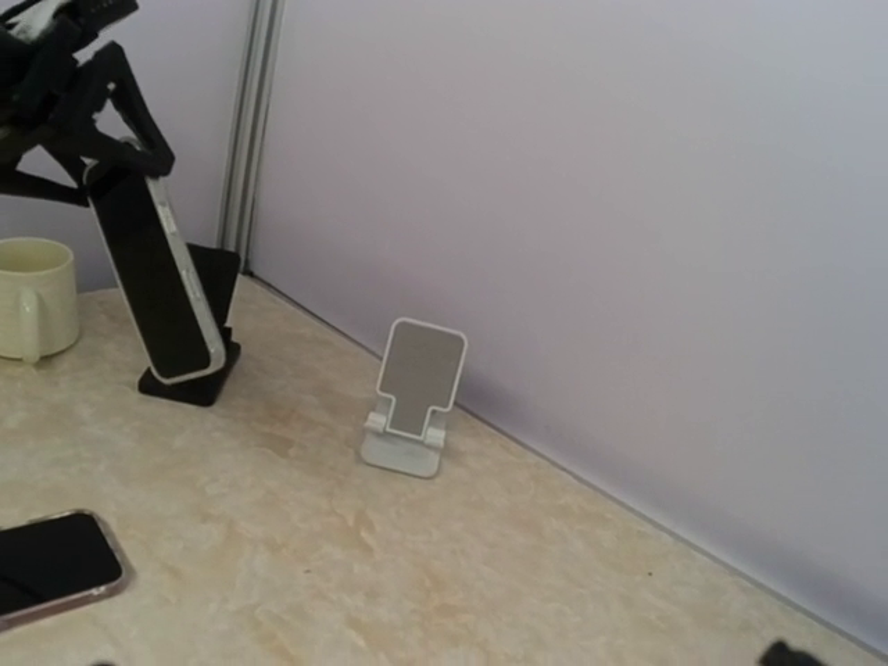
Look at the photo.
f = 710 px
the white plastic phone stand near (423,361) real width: 6.2 cm
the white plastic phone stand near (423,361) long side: 12.4 cm
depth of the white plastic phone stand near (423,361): 58.5 cm
